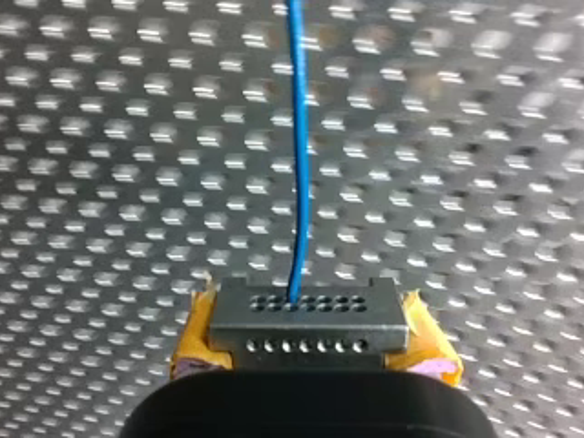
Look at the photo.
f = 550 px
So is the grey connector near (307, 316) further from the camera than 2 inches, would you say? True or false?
true
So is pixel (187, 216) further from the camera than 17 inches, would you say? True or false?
false
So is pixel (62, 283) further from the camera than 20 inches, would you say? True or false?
false
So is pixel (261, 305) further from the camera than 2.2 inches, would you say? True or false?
true
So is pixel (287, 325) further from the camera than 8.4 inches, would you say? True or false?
false
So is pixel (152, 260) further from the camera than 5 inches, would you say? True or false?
true
